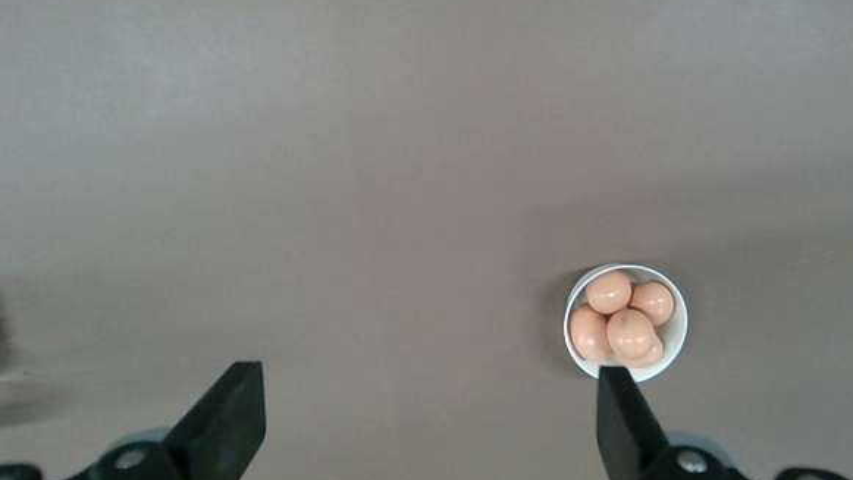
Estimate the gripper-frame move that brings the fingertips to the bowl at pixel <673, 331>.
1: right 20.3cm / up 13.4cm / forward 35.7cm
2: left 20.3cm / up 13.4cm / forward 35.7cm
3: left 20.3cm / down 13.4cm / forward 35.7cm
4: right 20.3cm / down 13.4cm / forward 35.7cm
4
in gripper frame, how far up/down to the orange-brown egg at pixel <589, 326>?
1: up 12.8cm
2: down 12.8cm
2
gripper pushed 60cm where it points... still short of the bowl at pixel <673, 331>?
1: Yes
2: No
2
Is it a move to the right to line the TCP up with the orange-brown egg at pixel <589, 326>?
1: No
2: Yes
2
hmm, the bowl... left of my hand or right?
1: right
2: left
1
